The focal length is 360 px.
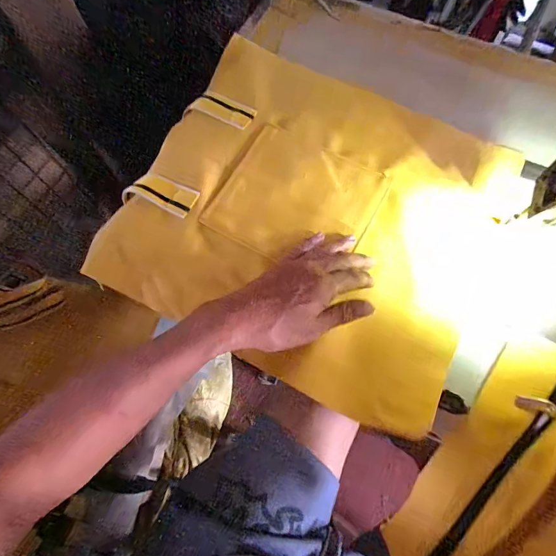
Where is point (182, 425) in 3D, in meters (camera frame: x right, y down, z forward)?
(-0.245, 0.376, 0.916)

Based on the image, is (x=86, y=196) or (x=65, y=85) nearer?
(x=65, y=85)

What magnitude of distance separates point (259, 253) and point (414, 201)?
185 millimetres

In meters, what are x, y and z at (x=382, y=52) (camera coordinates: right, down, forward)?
(0.148, -0.321, 0.510)

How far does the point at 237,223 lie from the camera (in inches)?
15.19

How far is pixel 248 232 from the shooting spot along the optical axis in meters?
0.383

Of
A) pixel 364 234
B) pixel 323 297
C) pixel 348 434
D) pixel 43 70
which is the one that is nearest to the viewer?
pixel 323 297

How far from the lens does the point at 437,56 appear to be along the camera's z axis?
1.648 feet

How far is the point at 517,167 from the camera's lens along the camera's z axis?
424 mm

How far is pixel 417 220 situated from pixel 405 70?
258mm

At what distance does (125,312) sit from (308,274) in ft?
0.618

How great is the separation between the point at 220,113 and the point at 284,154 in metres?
0.095

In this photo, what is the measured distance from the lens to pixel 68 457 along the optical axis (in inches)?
10.47

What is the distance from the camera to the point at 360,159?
420 mm

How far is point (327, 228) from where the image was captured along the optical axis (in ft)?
1.274

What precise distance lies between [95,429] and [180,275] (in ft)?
0.525

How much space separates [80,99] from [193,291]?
726 mm

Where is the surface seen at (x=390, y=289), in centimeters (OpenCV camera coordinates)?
(11.6, 1.2, 37.4)

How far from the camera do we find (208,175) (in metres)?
0.400

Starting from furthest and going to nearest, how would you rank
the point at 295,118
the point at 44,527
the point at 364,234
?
the point at 44,527, the point at 295,118, the point at 364,234

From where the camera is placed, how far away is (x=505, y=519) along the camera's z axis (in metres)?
0.298

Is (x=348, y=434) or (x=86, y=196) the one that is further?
(x=86, y=196)

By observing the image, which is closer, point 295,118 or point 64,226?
point 295,118
